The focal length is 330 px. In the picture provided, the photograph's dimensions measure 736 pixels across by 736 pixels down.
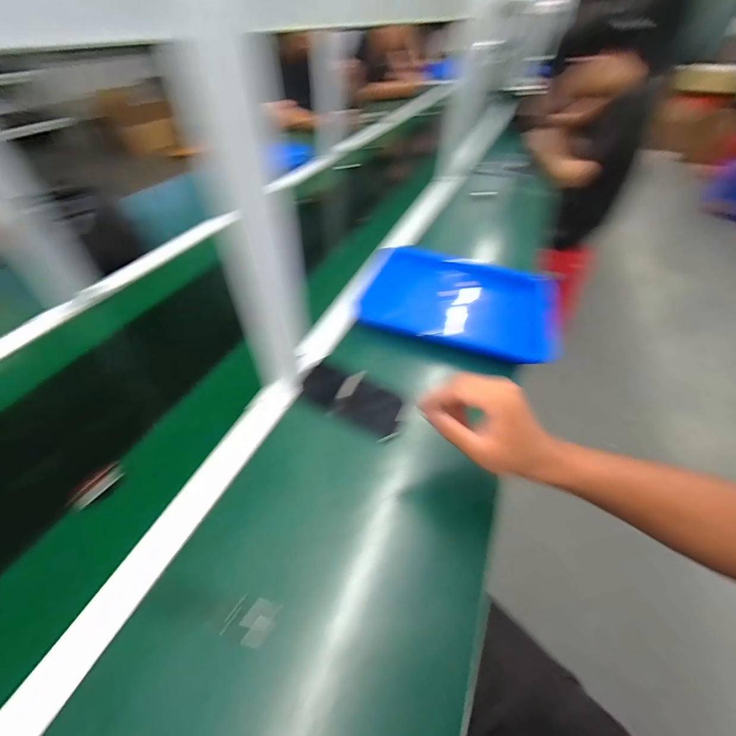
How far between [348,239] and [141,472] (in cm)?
106.9

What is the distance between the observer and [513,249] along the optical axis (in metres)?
1.26

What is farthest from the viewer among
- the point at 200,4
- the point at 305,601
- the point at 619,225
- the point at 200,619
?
the point at 619,225

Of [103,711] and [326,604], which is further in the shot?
[326,604]

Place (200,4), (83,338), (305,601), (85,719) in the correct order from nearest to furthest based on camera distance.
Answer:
(85,719) → (305,601) → (83,338) → (200,4)

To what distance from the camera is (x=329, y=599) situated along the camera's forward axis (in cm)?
43.2

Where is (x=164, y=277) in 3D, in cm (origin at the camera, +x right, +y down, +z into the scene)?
(-42.0, -18.6, 68.6)

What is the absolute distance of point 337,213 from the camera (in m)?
1.22

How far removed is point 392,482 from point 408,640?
189 millimetres

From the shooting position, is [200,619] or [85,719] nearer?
[85,719]

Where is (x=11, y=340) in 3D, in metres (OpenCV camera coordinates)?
(-0.550, -0.042, 0.513)

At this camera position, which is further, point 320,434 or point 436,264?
point 436,264

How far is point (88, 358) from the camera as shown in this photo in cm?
62.9

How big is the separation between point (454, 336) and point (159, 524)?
19.11 inches

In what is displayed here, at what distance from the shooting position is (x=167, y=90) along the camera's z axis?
0.88 meters

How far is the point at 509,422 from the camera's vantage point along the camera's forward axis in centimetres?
28.9

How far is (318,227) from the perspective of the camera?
4.082 ft

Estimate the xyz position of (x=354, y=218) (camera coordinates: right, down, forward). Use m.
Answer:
(-0.050, -0.559, 1.243)

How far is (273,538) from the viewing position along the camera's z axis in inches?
16.99

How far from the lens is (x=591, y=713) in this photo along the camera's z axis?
403mm

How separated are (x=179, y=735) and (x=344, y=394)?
37.5 centimetres

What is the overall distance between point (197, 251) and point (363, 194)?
705 mm

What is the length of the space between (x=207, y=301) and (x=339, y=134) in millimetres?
782
